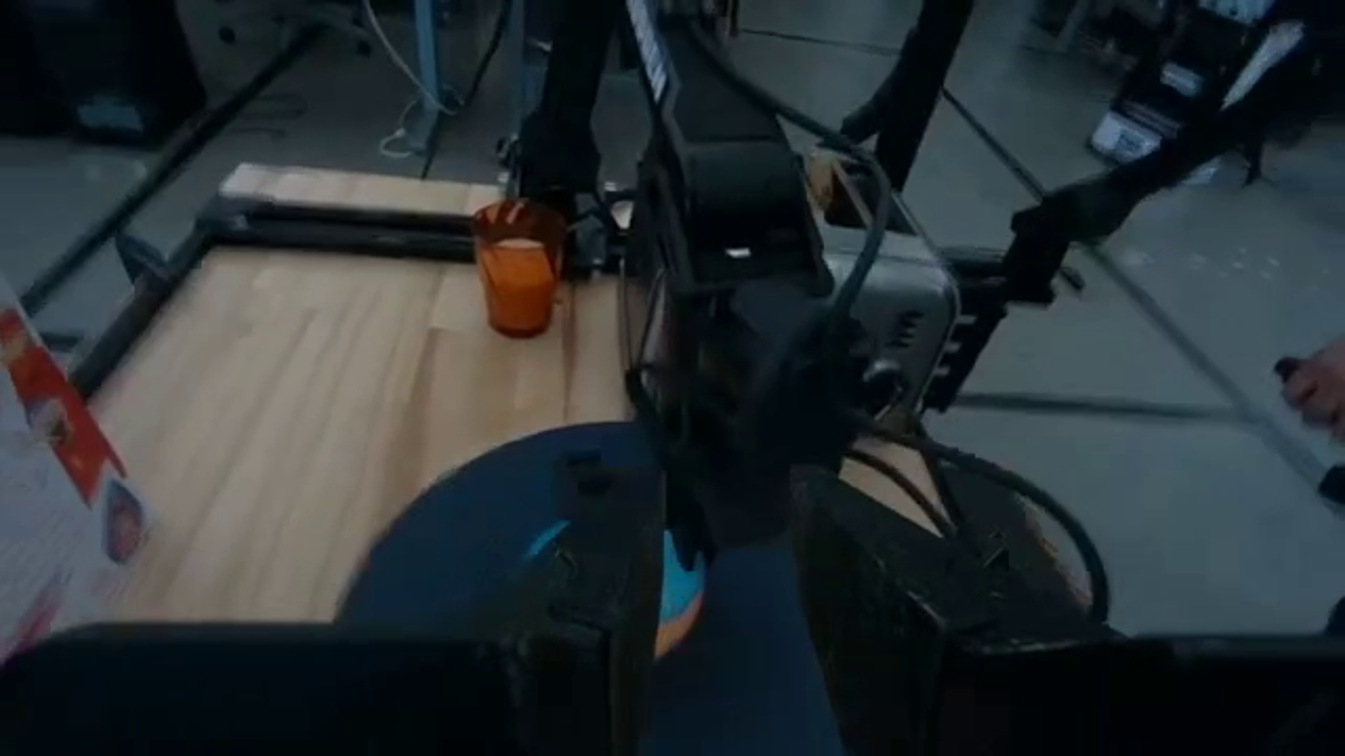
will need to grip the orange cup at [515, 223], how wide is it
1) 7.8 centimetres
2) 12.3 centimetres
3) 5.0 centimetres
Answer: 1
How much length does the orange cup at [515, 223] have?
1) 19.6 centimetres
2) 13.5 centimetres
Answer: 2
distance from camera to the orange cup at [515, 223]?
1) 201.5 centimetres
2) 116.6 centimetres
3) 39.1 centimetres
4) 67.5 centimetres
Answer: 4
